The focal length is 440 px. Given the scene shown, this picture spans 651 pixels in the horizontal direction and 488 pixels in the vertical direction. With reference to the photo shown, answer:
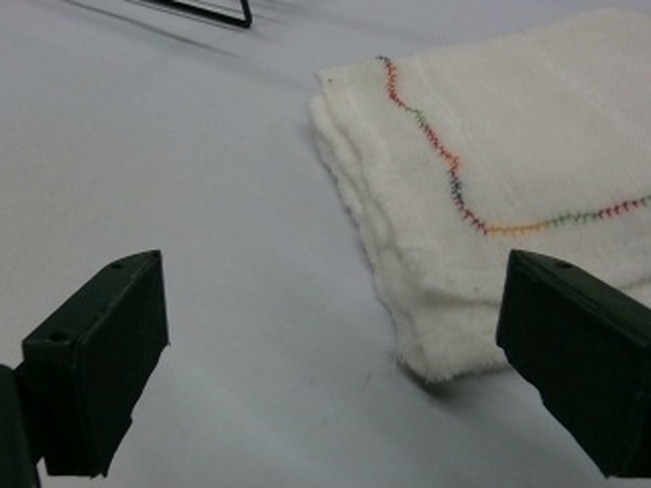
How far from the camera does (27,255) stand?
0.176 metres

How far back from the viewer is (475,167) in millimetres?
178

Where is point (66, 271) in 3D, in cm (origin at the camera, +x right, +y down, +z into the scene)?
(-10.4, 1.1, 16.9)

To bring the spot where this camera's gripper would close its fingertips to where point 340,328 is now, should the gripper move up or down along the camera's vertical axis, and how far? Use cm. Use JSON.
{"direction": "down", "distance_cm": 2.1}

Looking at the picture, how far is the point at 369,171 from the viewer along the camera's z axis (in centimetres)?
18.0

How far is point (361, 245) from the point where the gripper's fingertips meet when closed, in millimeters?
53

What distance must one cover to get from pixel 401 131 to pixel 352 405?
11.6cm

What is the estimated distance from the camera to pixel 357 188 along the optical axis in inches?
7.04

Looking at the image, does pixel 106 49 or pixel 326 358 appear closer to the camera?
pixel 326 358

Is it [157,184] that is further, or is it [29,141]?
[29,141]

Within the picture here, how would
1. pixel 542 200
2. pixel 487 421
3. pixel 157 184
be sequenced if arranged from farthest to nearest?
pixel 157 184
pixel 542 200
pixel 487 421

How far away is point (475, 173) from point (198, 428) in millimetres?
135

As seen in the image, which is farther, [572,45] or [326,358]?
[572,45]

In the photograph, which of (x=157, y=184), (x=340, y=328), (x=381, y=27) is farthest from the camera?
(x=381, y=27)

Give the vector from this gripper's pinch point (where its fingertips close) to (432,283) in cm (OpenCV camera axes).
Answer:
(3.3, 0.6, 3.1)

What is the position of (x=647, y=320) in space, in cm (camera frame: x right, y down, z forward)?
(4.9, 1.2, 7.1)

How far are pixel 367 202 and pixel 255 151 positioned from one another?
0.198 ft

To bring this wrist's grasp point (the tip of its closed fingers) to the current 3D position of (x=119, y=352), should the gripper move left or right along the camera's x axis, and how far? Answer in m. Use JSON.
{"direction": "left", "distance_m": 0.035}

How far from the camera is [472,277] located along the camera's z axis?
0.475 ft

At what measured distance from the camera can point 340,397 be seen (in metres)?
0.132

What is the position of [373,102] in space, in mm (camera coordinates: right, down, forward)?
(21, -64, 202)

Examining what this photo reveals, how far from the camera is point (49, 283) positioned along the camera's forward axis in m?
0.166

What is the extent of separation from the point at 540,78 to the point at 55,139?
9.42 inches

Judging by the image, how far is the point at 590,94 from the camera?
198 millimetres

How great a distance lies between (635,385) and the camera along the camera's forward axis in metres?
0.068

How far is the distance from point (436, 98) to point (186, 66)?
0.142 m

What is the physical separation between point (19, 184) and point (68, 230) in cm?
4.9
